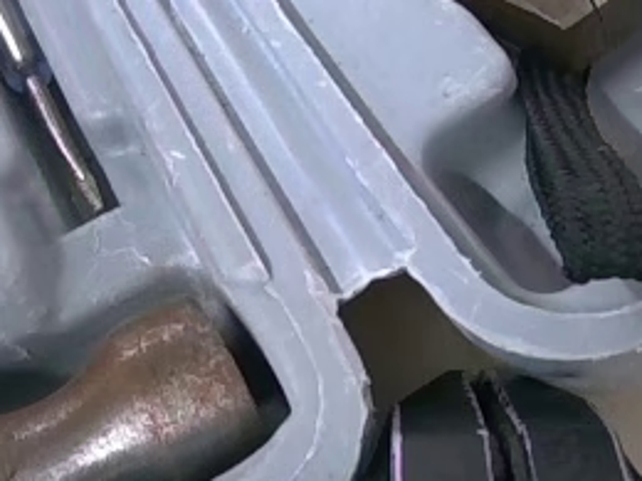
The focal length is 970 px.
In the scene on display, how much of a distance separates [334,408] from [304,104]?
0.03 meters

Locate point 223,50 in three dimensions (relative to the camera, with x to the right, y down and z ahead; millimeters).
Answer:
(-10, -20, 106)

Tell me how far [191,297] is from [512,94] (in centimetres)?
3.9

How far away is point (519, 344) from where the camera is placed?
0.262 ft

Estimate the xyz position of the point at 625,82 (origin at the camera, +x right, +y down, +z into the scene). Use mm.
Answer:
(33, -17, 105)

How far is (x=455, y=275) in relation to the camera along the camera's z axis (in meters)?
0.09

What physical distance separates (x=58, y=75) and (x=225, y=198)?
0.03 meters

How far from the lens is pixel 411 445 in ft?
0.27

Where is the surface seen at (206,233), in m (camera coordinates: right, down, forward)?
(-0.011, -0.001, 0.095)

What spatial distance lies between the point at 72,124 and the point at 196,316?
0.120ft

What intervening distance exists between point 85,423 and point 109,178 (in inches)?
1.22

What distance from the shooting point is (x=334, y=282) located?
0.293 ft

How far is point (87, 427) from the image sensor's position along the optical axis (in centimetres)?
8.7

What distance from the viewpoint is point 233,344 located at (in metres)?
0.09

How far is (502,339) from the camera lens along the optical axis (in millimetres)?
81

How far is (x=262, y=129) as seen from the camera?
100mm

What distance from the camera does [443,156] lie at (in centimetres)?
9.4

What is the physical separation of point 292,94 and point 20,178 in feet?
0.11
